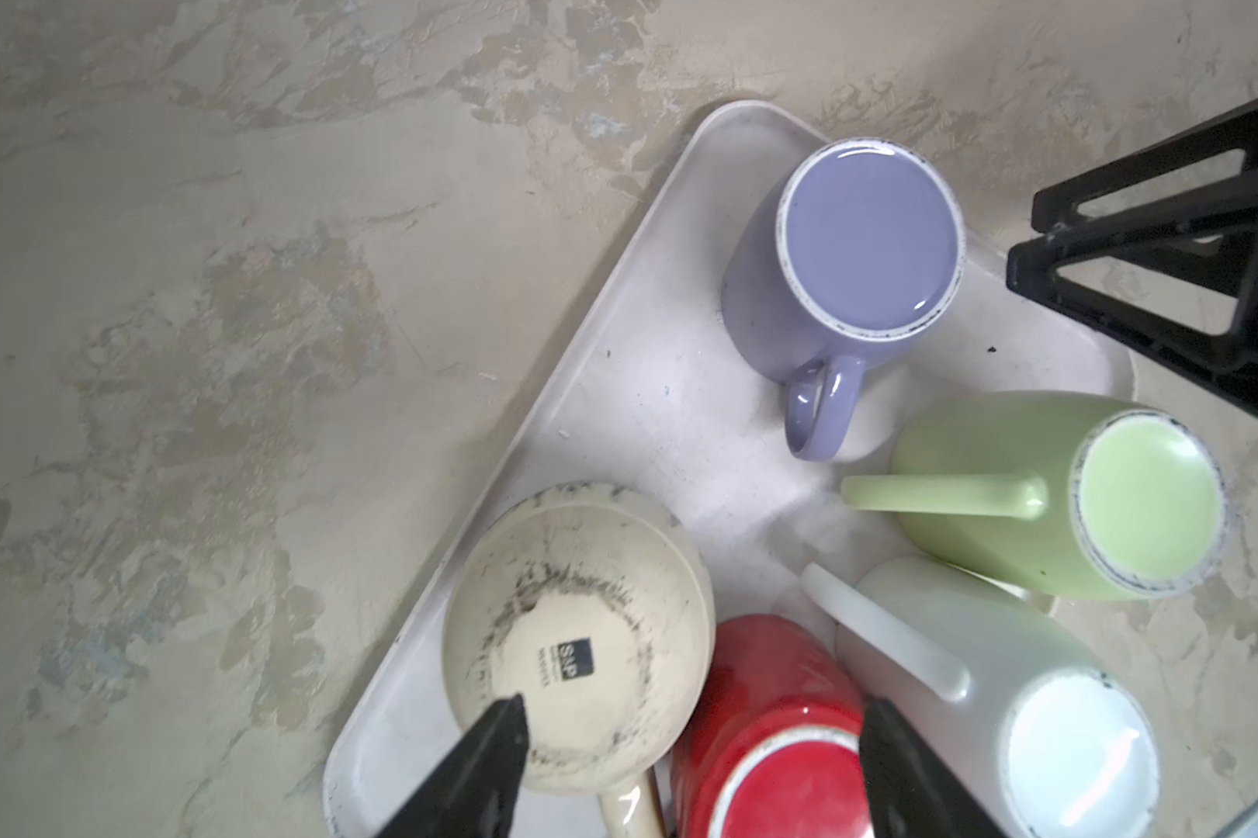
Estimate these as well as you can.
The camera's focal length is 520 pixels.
1. width of the green mug @ (1062, 493)?
around 7.1 cm
2. How far is the white mug @ (1005, 694) from where the picture was taken?
around 16.6 cm
3. Let me know the depth of the green mug @ (1062, 493).
around 17.4 cm
4. What distance separates the purple mug @ (844, 267) from the camera?
around 19.1 cm
